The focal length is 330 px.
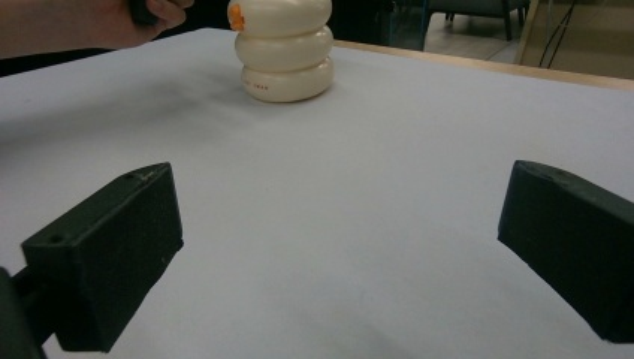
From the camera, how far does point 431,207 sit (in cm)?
19.8

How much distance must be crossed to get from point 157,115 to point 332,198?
0.23 metres

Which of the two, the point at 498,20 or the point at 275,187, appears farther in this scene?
the point at 498,20

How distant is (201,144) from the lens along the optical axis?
283mm

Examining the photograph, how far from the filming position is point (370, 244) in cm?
17.8

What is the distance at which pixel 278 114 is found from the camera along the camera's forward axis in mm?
320

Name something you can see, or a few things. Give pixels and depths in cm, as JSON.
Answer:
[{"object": "cup", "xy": [286, 51], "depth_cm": 30.6}]

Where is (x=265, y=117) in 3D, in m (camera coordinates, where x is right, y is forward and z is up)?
(-0.050, 0.318, 0.060)

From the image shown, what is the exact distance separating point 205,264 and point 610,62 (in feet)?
5.09

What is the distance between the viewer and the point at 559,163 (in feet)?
0.73

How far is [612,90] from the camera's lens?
309 millimetres

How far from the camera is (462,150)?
0.808 feet

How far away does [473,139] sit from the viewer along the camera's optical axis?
257 millimetres

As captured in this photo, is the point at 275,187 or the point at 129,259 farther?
the point at 275,187

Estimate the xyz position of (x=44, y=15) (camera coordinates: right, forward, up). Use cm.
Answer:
(-21.7, 25.7, 13.0)

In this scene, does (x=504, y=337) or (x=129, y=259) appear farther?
(x=504, y=337)

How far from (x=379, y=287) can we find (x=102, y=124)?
0.32 meters

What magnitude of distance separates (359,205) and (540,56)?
146.5cm
